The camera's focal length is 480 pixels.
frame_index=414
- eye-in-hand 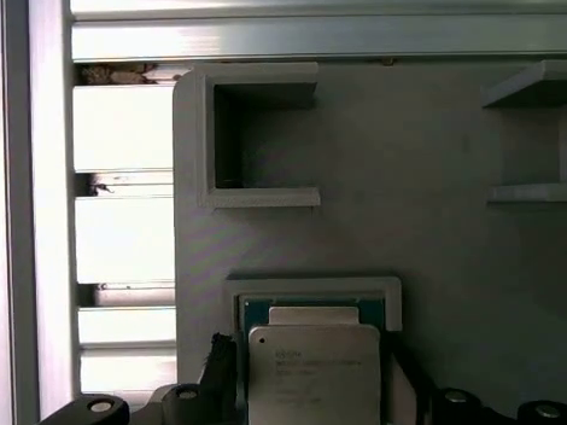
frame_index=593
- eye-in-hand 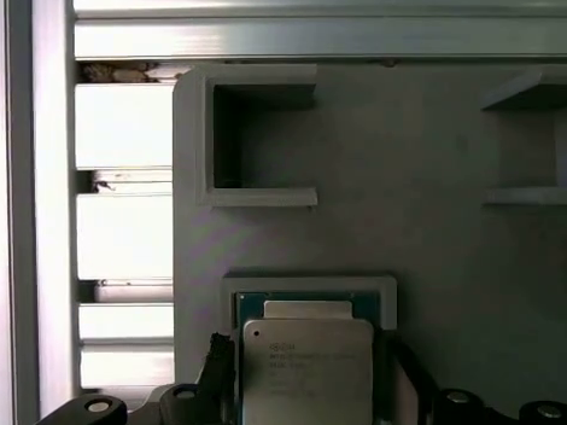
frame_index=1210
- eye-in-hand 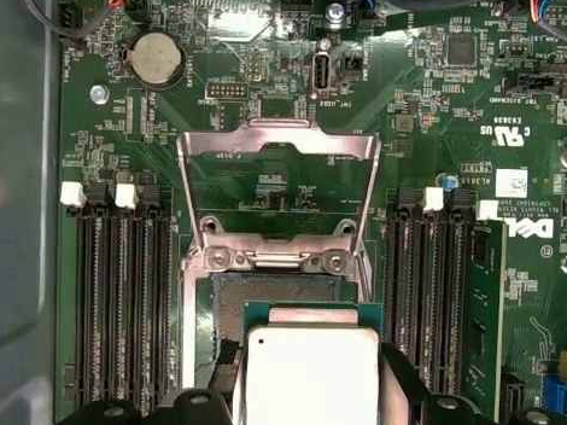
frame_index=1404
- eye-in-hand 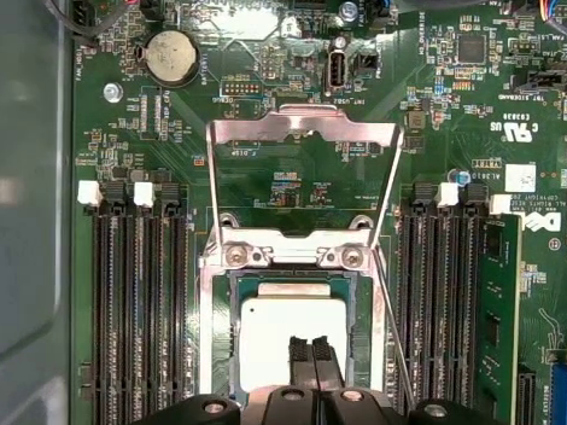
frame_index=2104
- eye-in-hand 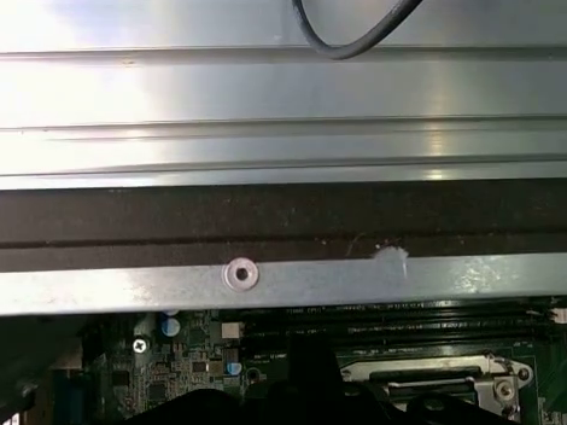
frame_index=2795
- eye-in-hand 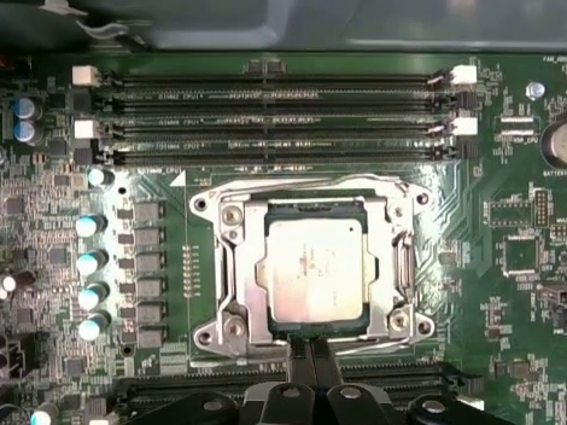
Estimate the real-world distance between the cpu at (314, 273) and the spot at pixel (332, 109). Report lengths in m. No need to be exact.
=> Approximately 0.07 m.
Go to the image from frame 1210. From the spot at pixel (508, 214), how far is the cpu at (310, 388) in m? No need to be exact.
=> Approximately 0.11 m.
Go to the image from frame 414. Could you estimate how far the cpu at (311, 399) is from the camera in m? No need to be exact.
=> Approximately 0.15 m.
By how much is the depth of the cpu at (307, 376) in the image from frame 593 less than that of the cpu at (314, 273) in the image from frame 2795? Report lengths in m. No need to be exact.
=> 0.04 m.
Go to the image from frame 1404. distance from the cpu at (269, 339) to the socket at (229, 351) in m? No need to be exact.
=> Approximately 0.02 m.
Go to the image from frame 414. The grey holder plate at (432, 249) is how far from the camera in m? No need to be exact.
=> Approximately 0.17 m.
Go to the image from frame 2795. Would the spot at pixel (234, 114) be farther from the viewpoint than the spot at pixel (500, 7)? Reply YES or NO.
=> YES.
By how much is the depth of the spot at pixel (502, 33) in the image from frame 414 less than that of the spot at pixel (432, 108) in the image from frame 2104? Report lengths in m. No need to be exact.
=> 0.10 m.
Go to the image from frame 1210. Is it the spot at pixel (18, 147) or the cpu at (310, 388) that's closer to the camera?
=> The cpu at (310, 388).
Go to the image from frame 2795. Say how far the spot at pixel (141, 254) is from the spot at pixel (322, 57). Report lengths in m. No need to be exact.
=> Approximately 0.11 m.
